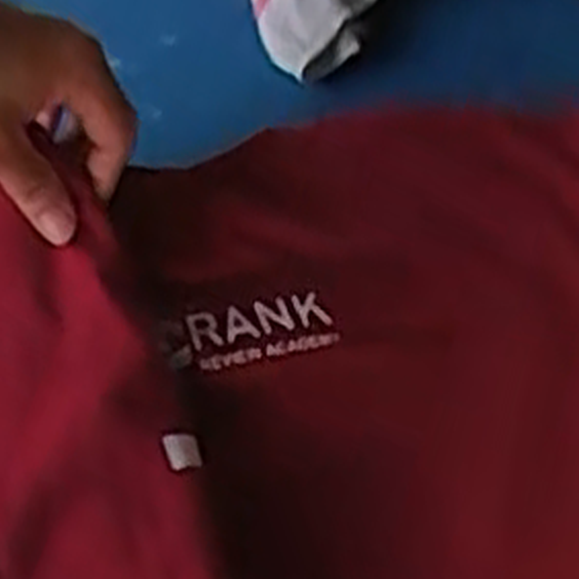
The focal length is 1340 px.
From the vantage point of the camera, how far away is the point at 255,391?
56.3 centimetres

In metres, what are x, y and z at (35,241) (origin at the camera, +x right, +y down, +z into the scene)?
(-0.105, -0.019, 0.561)

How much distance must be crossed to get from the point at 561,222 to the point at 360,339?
12.0 centimetres

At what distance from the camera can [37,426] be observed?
520 mm

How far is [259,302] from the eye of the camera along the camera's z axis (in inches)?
22.65

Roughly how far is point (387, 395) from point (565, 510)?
0.090 m

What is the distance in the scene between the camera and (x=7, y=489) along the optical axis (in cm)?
50.8

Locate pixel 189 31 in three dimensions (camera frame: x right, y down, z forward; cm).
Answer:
(-5.3, -13.7, 74.0)

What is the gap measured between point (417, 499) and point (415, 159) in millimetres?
166

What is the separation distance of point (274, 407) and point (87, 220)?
109 mm

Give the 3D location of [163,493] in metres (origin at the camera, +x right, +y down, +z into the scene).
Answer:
(-0.048, 0.077, 0.500)

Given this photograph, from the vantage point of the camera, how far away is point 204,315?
57.0 cm

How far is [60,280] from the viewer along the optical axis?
0.554 m

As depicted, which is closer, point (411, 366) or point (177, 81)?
point (411, 366)

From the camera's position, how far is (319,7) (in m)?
0.735

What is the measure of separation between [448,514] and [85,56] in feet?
0.773

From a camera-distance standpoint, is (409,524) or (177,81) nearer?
(409,524)

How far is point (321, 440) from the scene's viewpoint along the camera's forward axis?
1.832 ft

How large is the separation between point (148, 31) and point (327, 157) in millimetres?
164

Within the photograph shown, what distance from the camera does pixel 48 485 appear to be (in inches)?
19.83
